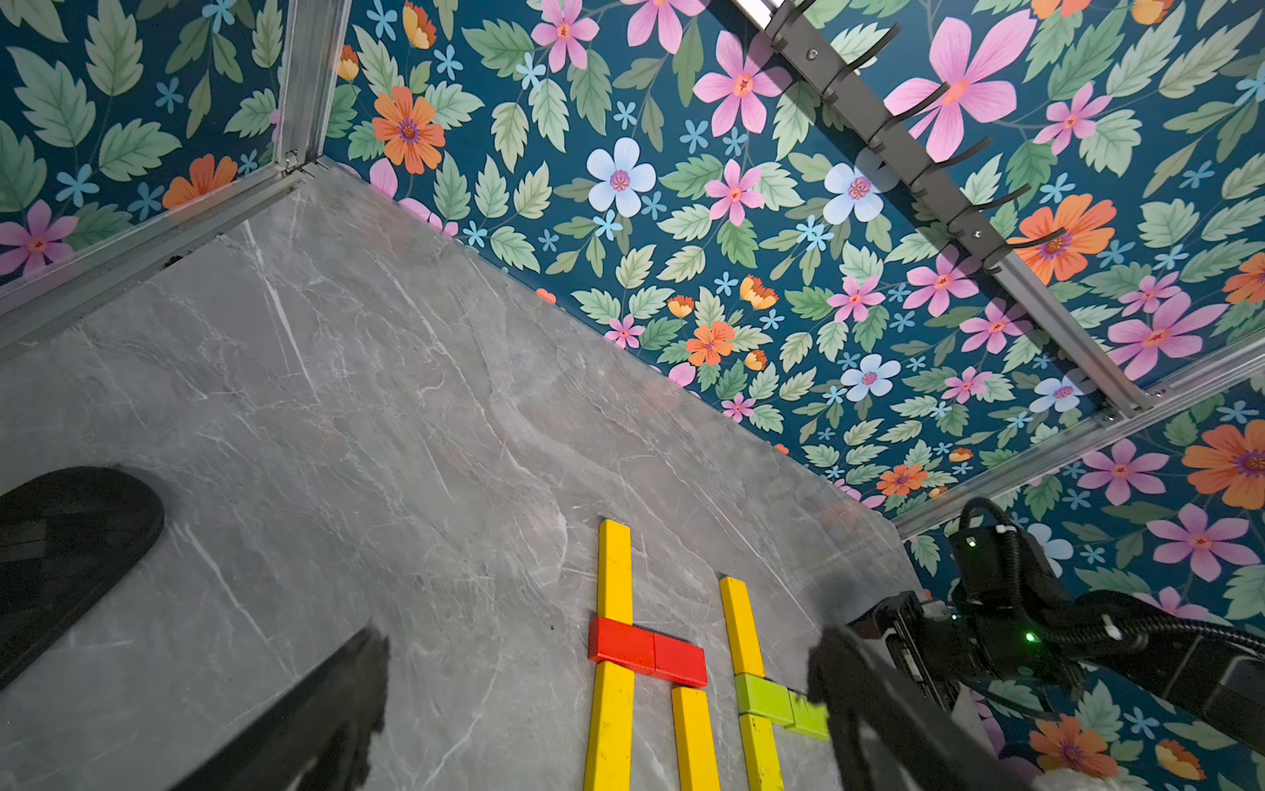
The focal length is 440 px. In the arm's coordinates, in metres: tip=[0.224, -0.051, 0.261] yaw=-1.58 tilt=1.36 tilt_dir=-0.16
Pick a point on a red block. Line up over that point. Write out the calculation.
Red block: at (621, 644)
Where the gripper would land: below the picture
Error right in the picture ≈ 0.169 m
Error up in the picture ≈ 0.110 m
Picture right, in the arm's axes = (cos(yaw), sin(yaw)) = (cos(-1.58), sin(-1.58)) = (-0.009, -1.000)
Picture up, in the arm's axes = (-sin(yaw), cos(yaw)) = (1.000, -0.009)
Move = error right × picture right + error up × picture up = 0.169 × (-0.009, -1.000) + 0.110 × (1.000, -0.009) = (0.108, -0.170) m
Goal = tip + move = (0.224, -0.051) + (0.108, -0.170) = (0.332, -0.221) m
Distance to move = √(0.108² + (-0.170)²) = 0.201 m
Lined up already (within 0.02 m)? 0.201 ≥ 0.02, so no
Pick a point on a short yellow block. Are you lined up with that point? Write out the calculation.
Short yellow block: at (740, 619)
Where the gripper would land: below the picture
Error right in the picture ≈ 0.320 m
Error up in the picture ≈ 0.163 m
Picture right, in the arm's axes = (cos(yaw), sin(yaw)) = (cos(-1.58), sin(-1.58)) = (-0.009, -1.000)
Picture up, in the arm's axes = (-sin(yaw), cos(yaw)) = (1.000, -0.009)
Move = error right × picture right + error up × picture up = 0.320 × (-0.009, -1.000) + 0.163 × (1.000, -0.009) = (0.160, -0.321) m
Goal = tip + move = (0.224, -0.051) + (0.160, -0.321) = (0.384, -0.372) m
Distance to move = √(0.160² + (-0.321)²) = 0.359 m
Lined up (within 0.02 m)? 0.359 ≥ 0.02, so no
